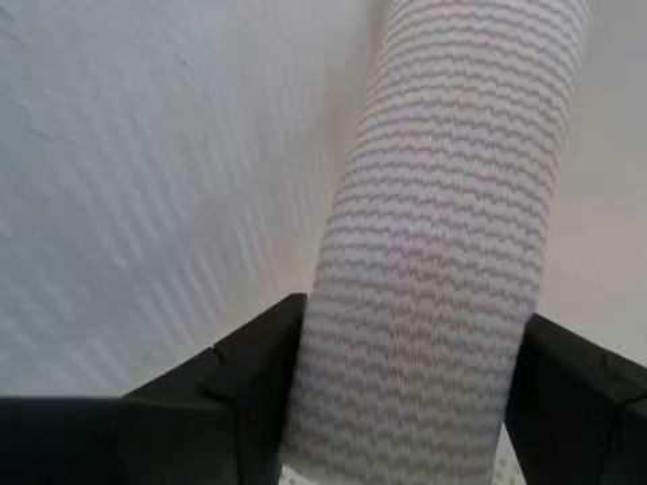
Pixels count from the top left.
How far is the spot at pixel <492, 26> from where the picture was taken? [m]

0.08 m

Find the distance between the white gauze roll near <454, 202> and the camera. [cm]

8 cm

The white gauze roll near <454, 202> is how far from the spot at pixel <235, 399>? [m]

0.05 m

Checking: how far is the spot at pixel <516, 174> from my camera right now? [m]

0.08 m

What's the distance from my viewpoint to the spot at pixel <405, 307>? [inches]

3 in

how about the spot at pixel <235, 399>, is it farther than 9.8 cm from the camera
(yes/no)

no

